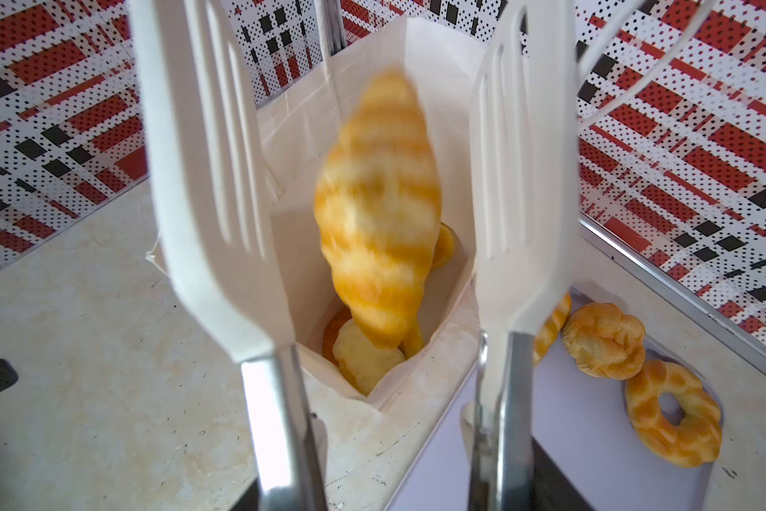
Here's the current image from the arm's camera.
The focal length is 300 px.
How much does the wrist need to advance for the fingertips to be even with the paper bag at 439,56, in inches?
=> 7.5 in
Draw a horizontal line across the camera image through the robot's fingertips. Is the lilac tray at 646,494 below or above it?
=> Below
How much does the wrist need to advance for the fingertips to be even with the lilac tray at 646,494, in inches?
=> 4.7 in
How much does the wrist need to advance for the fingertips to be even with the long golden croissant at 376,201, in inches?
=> 3.0 in
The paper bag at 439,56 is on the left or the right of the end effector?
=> Right
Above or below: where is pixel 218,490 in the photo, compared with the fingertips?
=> Below
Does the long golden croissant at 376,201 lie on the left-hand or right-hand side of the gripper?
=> Left
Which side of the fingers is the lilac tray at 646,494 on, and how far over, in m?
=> 0.265 m right
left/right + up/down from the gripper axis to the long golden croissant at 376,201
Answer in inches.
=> 0.4 in left / 1.9 in up
